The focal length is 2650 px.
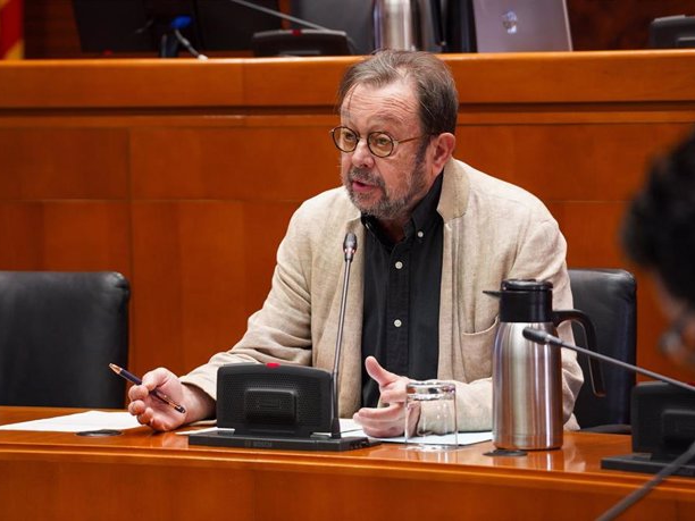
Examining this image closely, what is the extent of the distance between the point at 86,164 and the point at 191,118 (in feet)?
1.27

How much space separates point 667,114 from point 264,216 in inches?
47.8

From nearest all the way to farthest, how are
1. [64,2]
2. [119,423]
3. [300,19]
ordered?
[119,423] → [300,19] → [64,2]

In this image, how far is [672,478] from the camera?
147 inches

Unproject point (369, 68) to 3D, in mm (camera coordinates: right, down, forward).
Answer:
(47, -409, 5652)

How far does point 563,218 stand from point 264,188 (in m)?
0.89

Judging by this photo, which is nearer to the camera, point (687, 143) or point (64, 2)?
point (687, 143)

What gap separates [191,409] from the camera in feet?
16.7

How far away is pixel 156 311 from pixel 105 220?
31 centimetres

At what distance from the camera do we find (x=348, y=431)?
477 centimetres

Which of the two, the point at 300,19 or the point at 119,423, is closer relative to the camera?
the point at 119,423

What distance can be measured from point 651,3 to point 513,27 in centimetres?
480

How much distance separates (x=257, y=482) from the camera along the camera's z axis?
13.8 feet

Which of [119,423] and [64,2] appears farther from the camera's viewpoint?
[64,2]

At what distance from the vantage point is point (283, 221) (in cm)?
746

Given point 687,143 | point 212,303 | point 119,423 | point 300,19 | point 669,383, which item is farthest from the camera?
point 300,19

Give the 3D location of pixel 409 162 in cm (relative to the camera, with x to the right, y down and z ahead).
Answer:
(13, -21, 566)

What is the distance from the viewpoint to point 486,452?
4.30 meters

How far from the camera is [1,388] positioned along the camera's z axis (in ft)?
20.1

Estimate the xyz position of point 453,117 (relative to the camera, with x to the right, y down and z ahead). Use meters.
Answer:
(0.23, -0.31, 5.80)

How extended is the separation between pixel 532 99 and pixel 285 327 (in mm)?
1582

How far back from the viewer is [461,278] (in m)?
5.59

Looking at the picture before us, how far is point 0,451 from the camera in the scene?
14.7 ft
